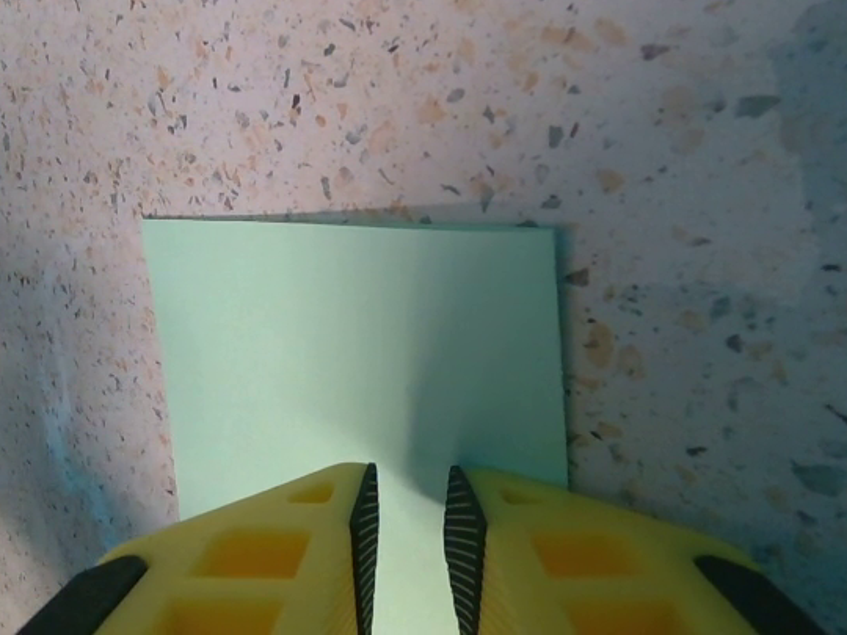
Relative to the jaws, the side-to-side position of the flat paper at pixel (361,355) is one centimetre left.
